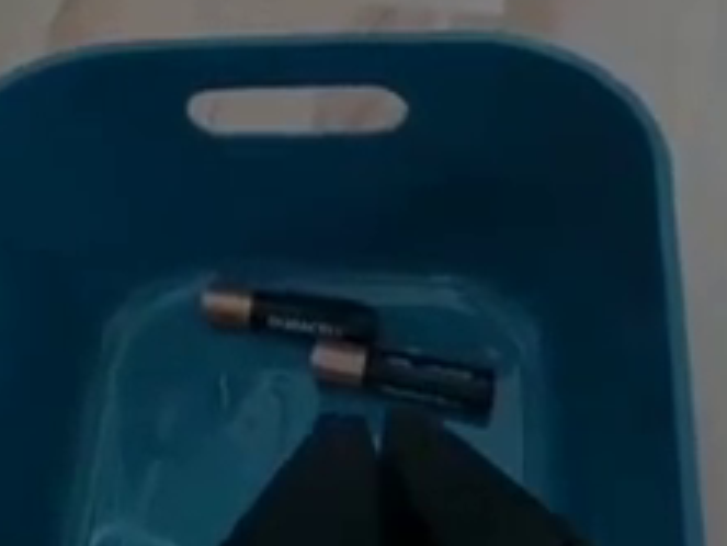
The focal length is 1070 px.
Estimate depth: the point at (495, 149). No need to be exact. Reply in plain English.
Answer: The point at (495, 149) sits about 23 cm away.
Estimate depth: the point at (682, 429). No need to be exact. Reply in plain English.
Answer: Somewhere near 17 cm.
Give the depth of the point at (123, 18) relative to the camera. No need to be exact. Reply in plain English.
Answer: 33 cm.
Checking: how far is the point at (383, 281) from my camera right now? No need to be exact. Reply in plain English.
Answer: It's roughly 27 cm from the lens.
Say the depth of the point at (149, 317). No need to be exact. Reply in plain English.
Answer: That's 27 cm.
